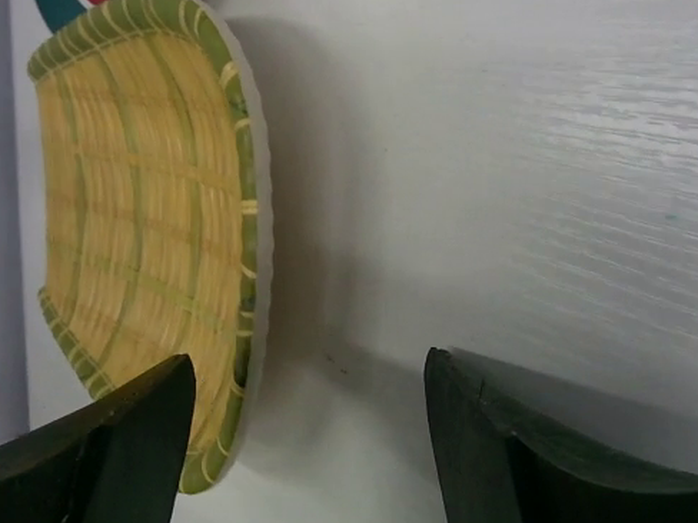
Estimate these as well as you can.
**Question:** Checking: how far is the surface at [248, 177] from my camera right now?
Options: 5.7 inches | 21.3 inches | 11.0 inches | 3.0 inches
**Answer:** 5.7 inches

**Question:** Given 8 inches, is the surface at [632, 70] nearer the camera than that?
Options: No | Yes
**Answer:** Yes

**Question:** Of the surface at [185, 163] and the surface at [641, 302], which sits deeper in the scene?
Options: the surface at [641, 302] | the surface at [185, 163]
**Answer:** the surface at [185, 163]

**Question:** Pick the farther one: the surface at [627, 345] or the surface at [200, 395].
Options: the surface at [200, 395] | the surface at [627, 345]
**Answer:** the surface at [200, 395]

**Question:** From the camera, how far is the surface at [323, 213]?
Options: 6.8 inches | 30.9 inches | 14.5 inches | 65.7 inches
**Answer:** 6.8 inches

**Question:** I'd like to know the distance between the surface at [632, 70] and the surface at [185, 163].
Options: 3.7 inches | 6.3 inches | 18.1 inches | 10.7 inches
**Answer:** 6.3 inches

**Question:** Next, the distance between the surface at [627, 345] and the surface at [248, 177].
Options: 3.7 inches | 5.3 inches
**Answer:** 3.7 inches

